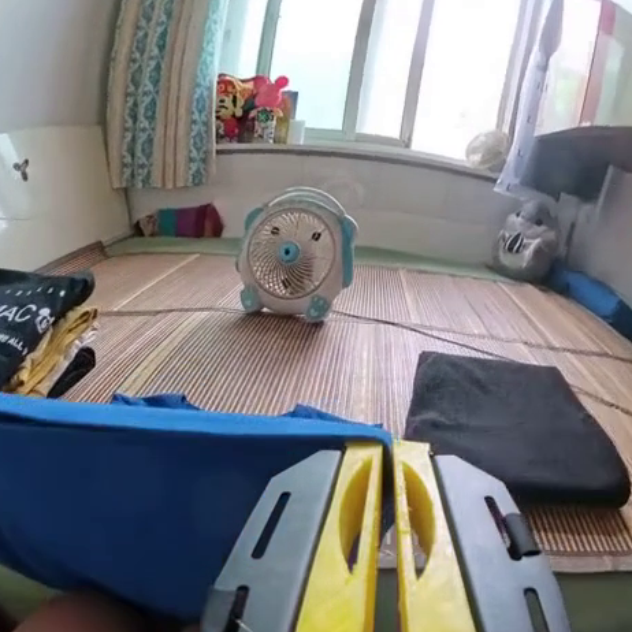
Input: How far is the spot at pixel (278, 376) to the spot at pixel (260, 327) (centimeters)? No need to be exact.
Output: 24 cm.
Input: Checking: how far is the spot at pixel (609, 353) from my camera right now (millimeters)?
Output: 924 mm.
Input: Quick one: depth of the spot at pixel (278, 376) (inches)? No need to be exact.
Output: 29 in.
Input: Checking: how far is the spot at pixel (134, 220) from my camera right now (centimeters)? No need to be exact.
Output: 207 cm.
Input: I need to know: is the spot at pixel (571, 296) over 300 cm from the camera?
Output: No.
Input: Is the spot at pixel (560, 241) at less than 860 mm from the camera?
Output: No.
